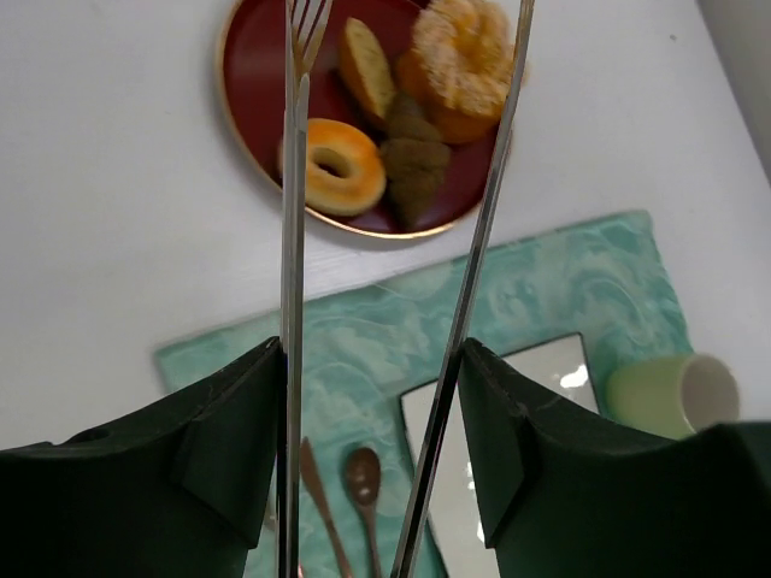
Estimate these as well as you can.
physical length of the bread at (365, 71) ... 8.2 cm
